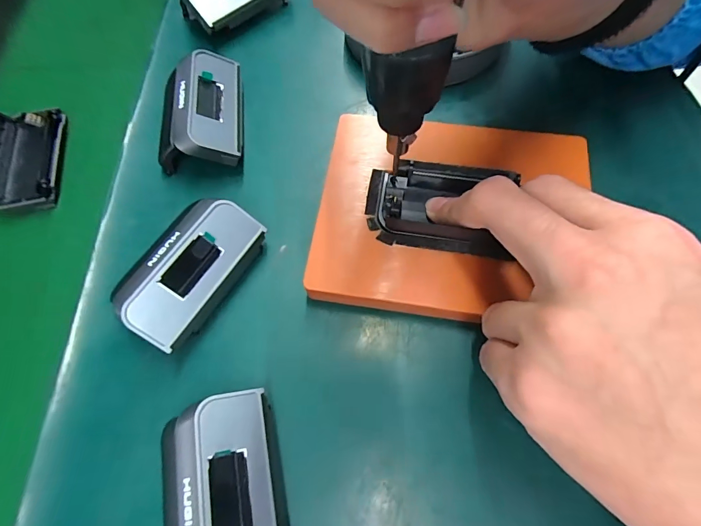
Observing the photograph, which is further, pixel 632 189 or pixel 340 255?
pixel 632 189

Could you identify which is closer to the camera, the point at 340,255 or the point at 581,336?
the point at 581,336

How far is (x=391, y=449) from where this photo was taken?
6.84 inches

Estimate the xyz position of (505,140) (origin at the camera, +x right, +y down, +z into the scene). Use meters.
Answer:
(0.087, -0.069, 0.215)

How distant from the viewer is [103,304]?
195 millimetres

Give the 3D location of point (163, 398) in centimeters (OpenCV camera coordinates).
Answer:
(-8.7, 6.3, 18.0)

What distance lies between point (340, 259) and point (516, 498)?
0.419 feet

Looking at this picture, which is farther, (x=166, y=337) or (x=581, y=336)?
(x=166, y=337)

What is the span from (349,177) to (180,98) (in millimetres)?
108

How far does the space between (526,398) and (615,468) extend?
0.088 ft

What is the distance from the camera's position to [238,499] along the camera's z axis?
0.485 feet

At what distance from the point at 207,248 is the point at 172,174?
0.072m

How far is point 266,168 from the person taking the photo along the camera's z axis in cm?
24.0

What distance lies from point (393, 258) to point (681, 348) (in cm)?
11.2

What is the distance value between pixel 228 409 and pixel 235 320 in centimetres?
4.9

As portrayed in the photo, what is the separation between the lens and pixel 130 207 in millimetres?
218

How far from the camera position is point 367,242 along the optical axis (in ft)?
0.631

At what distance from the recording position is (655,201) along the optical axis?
8.29 inches

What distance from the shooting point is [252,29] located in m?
0.274

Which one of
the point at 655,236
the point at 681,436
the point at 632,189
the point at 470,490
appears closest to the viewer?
the point at 681,436

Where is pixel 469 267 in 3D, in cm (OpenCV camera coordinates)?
(5.7, 0.2, 18.4)

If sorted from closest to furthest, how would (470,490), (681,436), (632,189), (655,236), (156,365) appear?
(681,436) → (655,236) → (470,490) → (156,365) → (632,189)

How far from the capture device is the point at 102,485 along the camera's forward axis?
0.535ft
